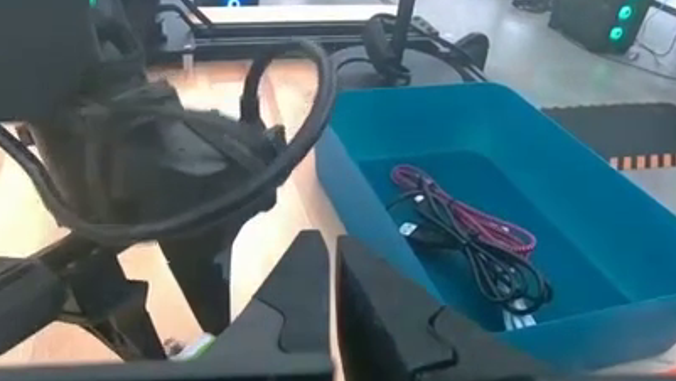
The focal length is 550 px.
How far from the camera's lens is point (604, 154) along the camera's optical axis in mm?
2422

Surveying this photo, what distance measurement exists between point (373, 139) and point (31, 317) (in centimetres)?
34.6

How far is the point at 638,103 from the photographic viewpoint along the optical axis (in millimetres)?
2865

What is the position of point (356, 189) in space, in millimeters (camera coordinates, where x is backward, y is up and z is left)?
(-372, 1, -12)

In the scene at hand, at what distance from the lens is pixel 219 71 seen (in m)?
0.615

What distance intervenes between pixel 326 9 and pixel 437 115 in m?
0.379

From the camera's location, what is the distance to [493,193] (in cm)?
48.1

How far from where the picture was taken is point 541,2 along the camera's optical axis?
3848 millimetres

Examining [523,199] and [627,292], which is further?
[523,199]

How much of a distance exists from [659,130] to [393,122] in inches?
102.60

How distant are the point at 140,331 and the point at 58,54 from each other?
0.136 m

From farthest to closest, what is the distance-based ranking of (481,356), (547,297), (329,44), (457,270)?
(329,44), (457,270), (547,297), (481,356)

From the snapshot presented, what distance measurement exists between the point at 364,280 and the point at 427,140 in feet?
1.445

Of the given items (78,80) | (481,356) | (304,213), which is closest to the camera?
(481,356)

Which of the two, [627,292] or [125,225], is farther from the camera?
[627,292]

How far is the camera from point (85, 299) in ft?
0.685

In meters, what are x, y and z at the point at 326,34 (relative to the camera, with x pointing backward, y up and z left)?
(-0.699, 0.201, 0.016)

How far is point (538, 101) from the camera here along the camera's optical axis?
278.7cm

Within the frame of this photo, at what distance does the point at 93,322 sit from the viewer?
215 millimetres

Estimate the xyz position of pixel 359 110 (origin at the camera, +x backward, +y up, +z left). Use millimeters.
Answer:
(-471, 69, -18)

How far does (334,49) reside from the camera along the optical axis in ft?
2.225

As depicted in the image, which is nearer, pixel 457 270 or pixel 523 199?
pixel 457 270

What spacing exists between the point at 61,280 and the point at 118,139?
0.062m
